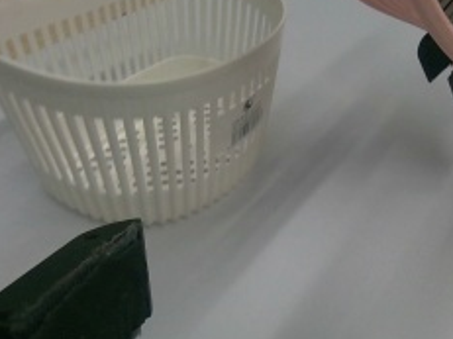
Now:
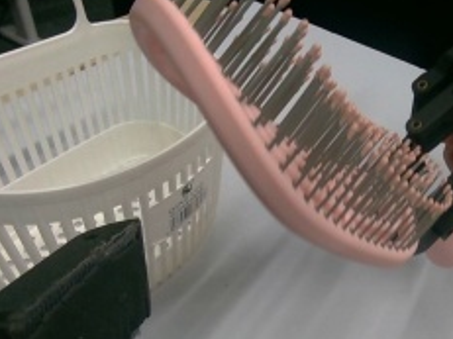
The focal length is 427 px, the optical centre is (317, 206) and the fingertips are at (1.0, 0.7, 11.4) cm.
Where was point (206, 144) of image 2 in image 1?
[267, 62]
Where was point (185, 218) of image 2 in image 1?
[243, 136]
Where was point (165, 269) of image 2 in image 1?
[222, 187]
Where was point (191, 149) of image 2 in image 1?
[254, 64]
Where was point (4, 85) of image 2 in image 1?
[78, 5]
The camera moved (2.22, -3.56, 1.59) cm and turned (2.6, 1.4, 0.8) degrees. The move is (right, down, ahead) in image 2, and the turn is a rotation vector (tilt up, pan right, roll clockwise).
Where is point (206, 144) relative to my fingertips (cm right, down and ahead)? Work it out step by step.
Match in image 1: (267, 62)
Lens distortion: small
With the camera's turn undone = (267, 62) rotated by (-2.6, -1.4, -0.8) degrees = (255, 84)
Parallax in y = 84 - 144 = -60 px
Pixels from centre = 84 - 206 = -122 px
Depth = (focal length × move down - pixels from centre × move ahead) / parallax = (427 × (-3.56) - (-122) × 1.59) / (-60) = (-1520.12 - (-193.98)) / (-60) = -1326.14 / (-60) = 22.1 cm
Right of the camera = (x - centre x) × depth / focal length = (206 - 317) × 22.1 / 427 = -5.7 cm
Down from the camera = (y - centre y) × depth / focal length = (144 - 206) × 22.1 / 427 = -3.2 cm
Offset = (right, down, depth) - fingertips = (-5.7, -3.2, 22.1) - (1.0, 0.7, 11.4) = (-6.7, -3.9, 10.7) cm
Is that point where the fingertips would close? no
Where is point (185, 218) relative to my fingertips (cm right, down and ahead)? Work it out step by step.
Match in image 1: (243, 136)
Lens distortion: small
With the camera's turn undone = (243, 136) rotated by (-2.6, -1.4, -0.8) degrees = (232, 157)
Parallax in y = 157 - 218 = -61 px
Pixels from centre = 157 - 206 = -49 px
Depth = (focal length × move down - pixels from centre × move ahead) / parallax = (427 × (-3.56) - (-49) × 1.59) / (-61) = (-1520.12 - (-77.91)) / (-61) = -1442.21 / (-61) = 23.6 cm
Right of the camera = (x - centre x) × depth / focal length = (185 - 317) × 23.6 / 427 = -7.3 cm
Down from the camera = (y - centre y) × depth / focal length = (218 - 206) × 23.6 / 427 = 0.7 cm
Offset = (right, down, depth) - fingertips = (-7.3, 0.7, 23.6) - (1.0, 0.7, 11.4) = (-8.3, 0.0, 12.2) cm
Is that point where the fingertips would close? no
